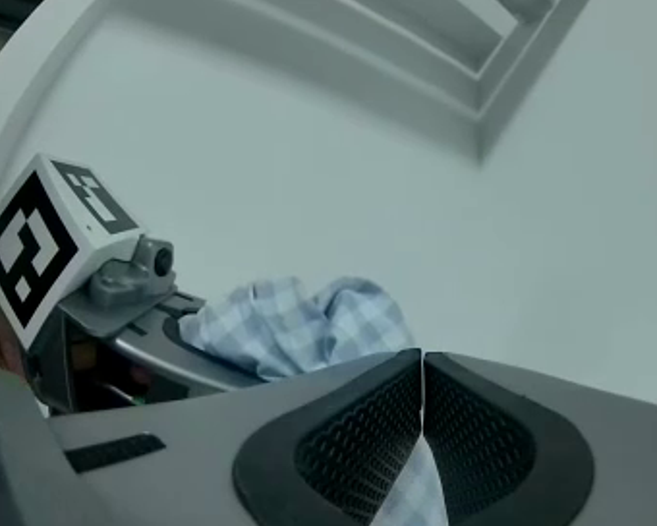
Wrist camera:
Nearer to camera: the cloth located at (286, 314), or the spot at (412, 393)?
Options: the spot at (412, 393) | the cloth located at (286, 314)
the spot at (412, 393)
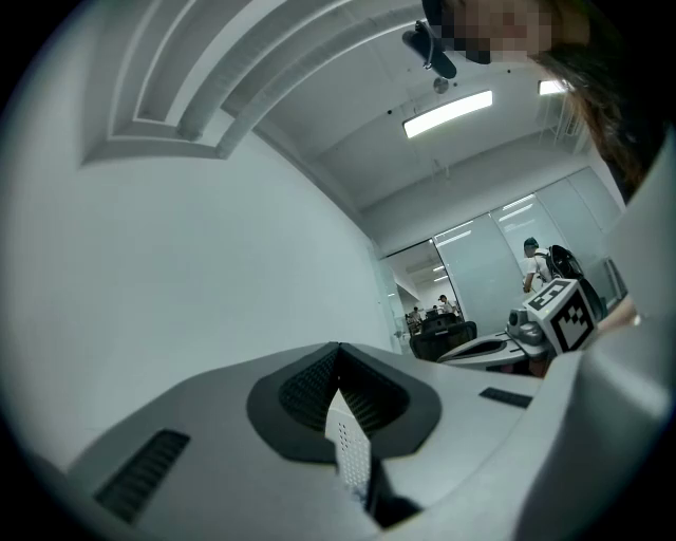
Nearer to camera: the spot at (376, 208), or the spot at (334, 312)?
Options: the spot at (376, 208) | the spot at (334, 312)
the spot at (334, 312)
